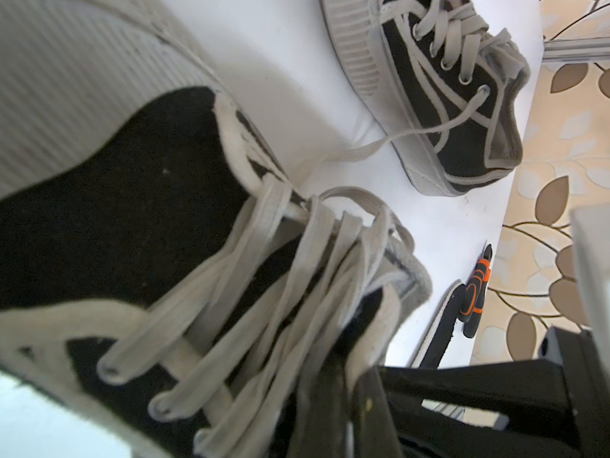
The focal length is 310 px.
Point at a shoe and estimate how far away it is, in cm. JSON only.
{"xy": [436, 76], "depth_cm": 19.4}
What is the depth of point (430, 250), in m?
0.366
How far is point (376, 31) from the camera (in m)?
0.165
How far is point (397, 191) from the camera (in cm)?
27.9
